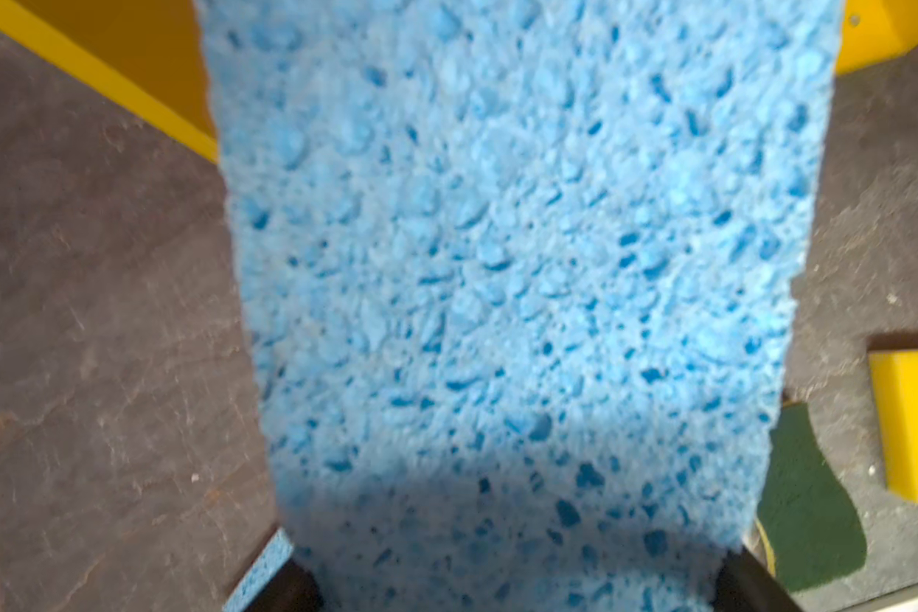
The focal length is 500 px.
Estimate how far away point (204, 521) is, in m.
0.378
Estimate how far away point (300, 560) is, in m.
0.077
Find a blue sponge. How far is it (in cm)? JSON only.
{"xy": [521, 206], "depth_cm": 6.0}
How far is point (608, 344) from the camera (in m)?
0.066
